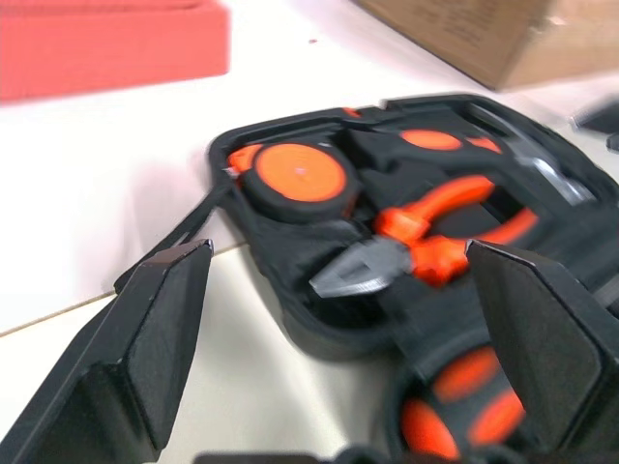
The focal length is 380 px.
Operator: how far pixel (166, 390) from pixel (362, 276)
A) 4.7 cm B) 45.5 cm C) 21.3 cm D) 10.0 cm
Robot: D
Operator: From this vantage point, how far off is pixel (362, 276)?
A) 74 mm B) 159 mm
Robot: B
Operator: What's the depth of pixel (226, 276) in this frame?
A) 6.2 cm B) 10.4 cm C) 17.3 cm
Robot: C
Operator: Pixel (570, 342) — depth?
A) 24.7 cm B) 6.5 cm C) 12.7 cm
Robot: B
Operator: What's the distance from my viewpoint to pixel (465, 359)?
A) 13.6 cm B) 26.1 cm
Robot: A
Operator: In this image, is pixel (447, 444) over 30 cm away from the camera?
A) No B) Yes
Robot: A
